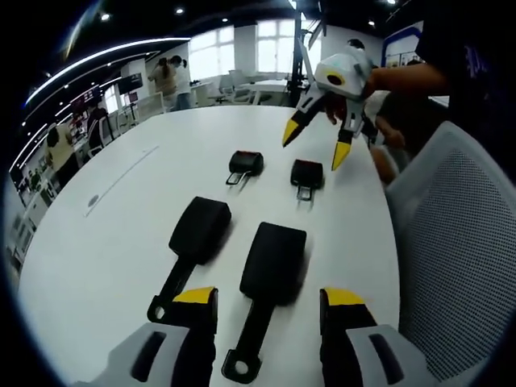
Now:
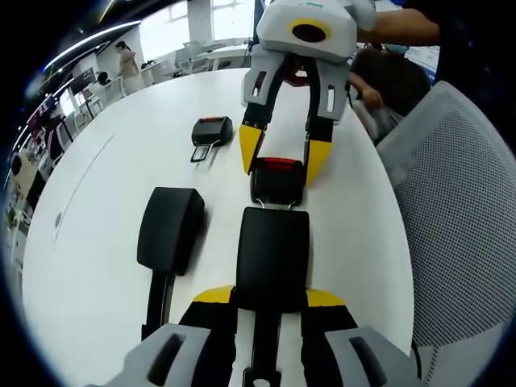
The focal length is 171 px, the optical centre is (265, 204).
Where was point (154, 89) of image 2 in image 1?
[197, 112]
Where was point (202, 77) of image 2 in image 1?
[244, 110]
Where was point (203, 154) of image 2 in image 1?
[236, 180]
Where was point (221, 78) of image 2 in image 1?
[261, 114]
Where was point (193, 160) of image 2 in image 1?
[227, 182]
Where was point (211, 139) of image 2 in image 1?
[244, 169]
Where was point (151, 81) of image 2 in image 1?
[195, 101]
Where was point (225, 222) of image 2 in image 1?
[244, 233]
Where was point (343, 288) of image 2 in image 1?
hidden
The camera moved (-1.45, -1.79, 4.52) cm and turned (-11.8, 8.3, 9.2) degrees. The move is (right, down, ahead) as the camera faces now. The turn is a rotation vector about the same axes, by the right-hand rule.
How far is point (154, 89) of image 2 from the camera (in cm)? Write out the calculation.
Match in image 1: (197, 112)
Lens distortion: too large to triangulate
Depth: about 43.8 cm
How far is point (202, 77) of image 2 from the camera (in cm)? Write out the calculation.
Match in image 1: (244, 110)
Lens distortion: too large to triangulate
Depth: about 43.6 cm
